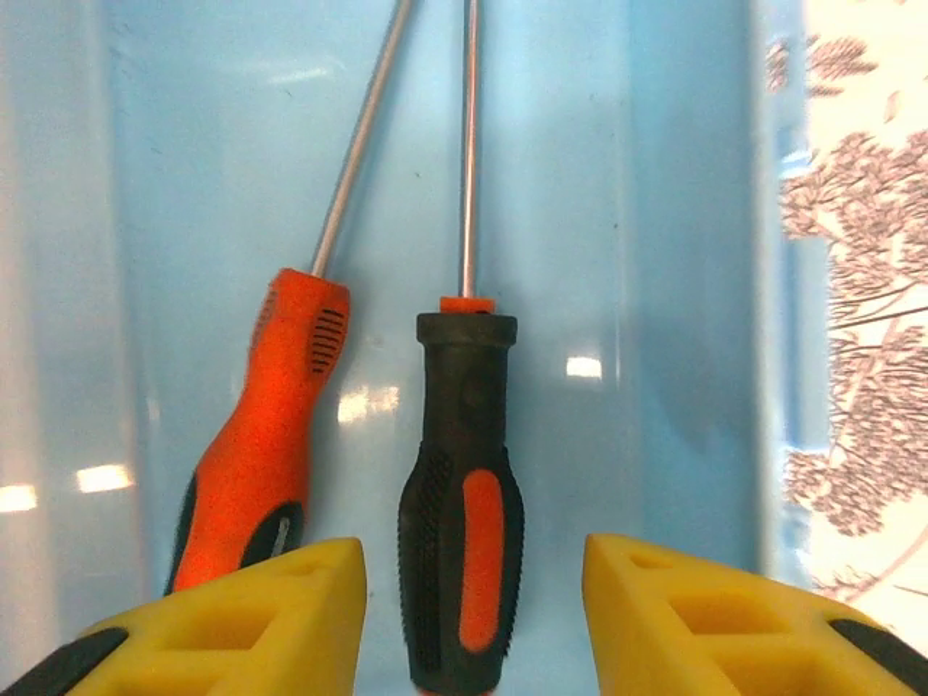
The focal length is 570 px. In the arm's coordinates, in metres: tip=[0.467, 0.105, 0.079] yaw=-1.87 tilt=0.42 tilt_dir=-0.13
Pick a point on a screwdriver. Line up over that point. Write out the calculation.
Screwdriver: pixel (242, 514)
Spot straight below the gripper: (485, 501)
Error right in the picture ~ -0.057 m
Error up in the picture ~ -0.003 m
Picture right, in the arm's axes = (cos(yaw), sin(yaw)) = (cos(-1.87), sin(-1.87)) = (-0.295, -0.956)
Picture up, in the arm's axes = (-sin(yaw), cos(yaw)) = (0.956, -0.295)
Move = error right * picture right + error up * picture up = -0.057 * (-0.295, -0.956) + (-0.003) * (0.956, -0.295) = (0.014, 0.055) m
New position = tip + move = (0.467, 0.105) + (0.014, 0.055) = (0.481, 0.160) m
Length of the move = sqrt(0.014**2 + 0.055**2) = 0.057 m
Lined up to begin with (within 0.02 m)? 0.057 >= 0.02, so no
